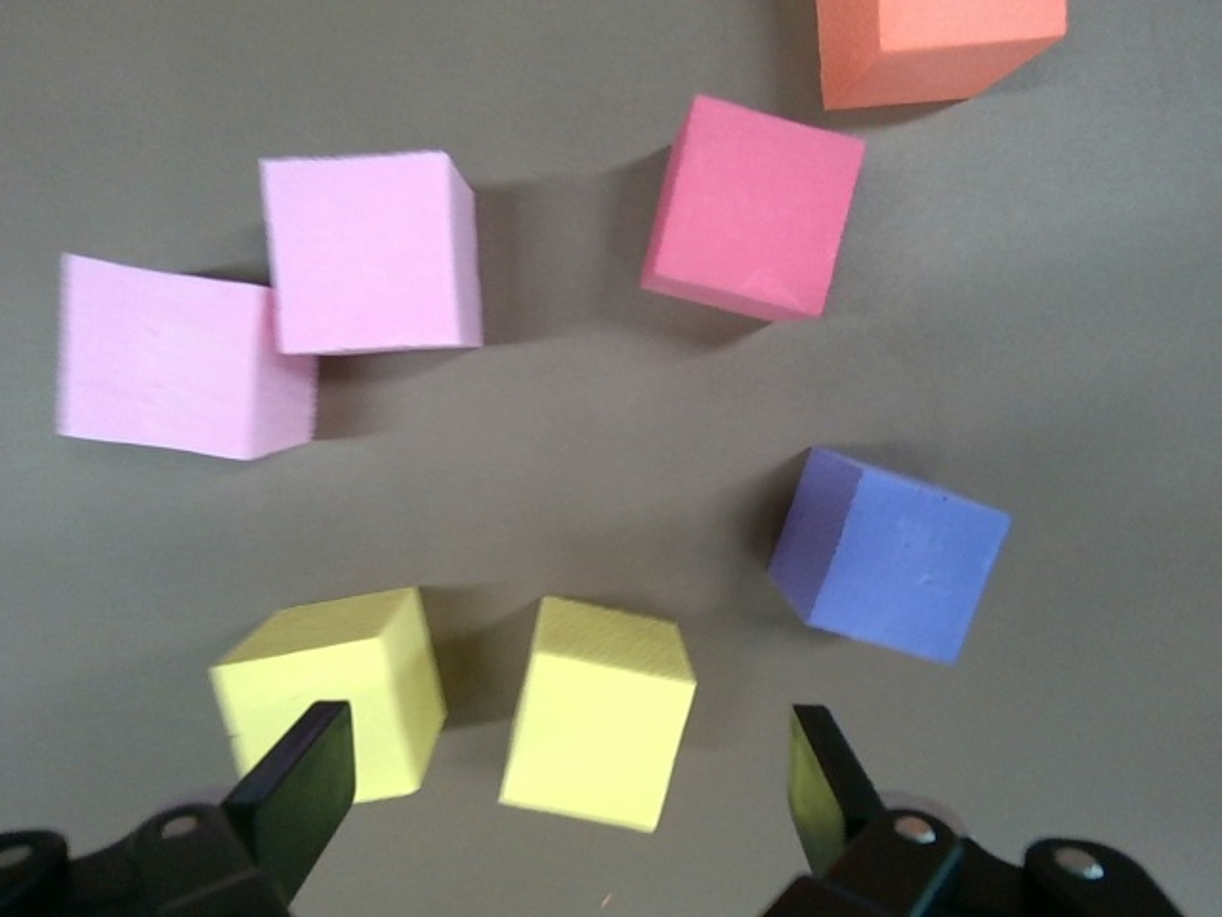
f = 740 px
(1) Give the depth of the yellow block at pixel (608,688) relative to the camera. Report lengths in millimeters. Roughly is fine. Say it as you would aloud.
Solution: Two hundred seventy-two millimetres.
(2) Wider than 100 millimetres? I mean the purple foam cube at pixel (884,558). Reply YES or NO.
Solution: NO.
(3) Edge to edge, how wide is the yellow block at pixel (608,688), in millimeters? Roughly is fine. Say it as you would aloud.
Solution: Sixty-two millimetres.
